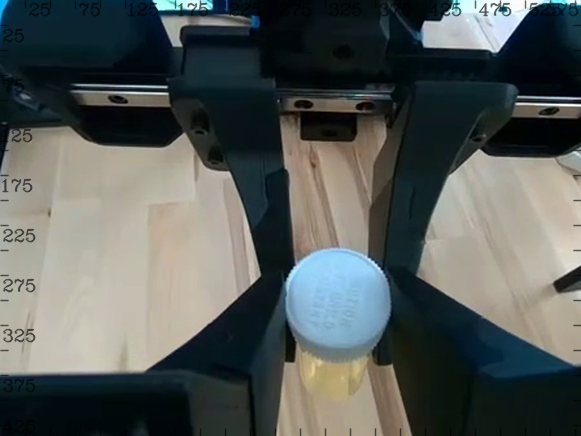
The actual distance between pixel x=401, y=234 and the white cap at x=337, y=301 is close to four centimetres.
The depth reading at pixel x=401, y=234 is twelve centimetres.
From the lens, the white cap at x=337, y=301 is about nine centimetres away.
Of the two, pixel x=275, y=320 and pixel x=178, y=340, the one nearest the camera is pixel x=275, y=320.
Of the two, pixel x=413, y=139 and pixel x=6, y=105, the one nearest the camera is pixel x=413, y=139.
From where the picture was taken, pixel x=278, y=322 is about eight centimetres away.
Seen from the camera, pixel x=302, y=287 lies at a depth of ten centimetres.
